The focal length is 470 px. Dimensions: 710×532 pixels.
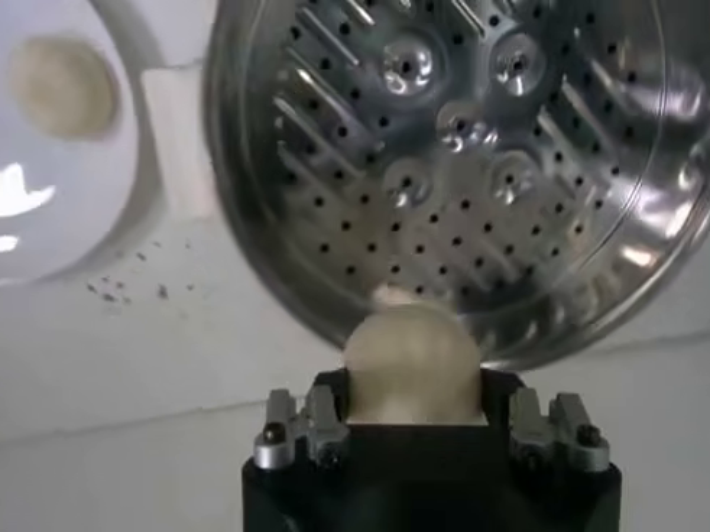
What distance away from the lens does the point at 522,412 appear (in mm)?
164

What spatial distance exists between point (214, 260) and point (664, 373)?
52.0cm

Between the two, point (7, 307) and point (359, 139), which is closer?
point (359, 139)

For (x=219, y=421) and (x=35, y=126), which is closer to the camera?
(x=35, y=126)

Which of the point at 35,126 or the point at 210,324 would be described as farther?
the point at 210,324

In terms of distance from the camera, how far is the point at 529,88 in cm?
28.8

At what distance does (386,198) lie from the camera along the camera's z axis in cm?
31.3

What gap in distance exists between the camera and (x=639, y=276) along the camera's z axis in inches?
10.80

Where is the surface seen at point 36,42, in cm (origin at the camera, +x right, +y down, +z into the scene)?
(-25.8, -18.2, 40.5)

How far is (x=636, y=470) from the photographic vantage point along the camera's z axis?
16.16 inches

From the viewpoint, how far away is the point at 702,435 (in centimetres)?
43.7

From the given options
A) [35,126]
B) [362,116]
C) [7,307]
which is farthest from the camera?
[7,307]

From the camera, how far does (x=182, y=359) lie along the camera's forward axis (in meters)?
0.526

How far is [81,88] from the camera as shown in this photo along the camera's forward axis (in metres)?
0.414

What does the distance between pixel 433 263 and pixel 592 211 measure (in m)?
0.115

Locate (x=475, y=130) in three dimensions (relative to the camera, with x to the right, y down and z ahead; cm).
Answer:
(7.7, -8.7, 29.8)

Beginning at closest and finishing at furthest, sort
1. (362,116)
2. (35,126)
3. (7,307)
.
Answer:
(362,116) → (35,126) → (7,307)

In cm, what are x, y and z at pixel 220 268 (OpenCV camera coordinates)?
(-13.5, 0.2, 49.1)

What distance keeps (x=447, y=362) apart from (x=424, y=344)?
0.013 m

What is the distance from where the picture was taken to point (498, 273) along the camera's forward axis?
1.063 ft

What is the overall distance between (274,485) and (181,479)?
14.79 inches

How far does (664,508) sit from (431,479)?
1.202 ft

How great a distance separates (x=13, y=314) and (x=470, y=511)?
0.539 m
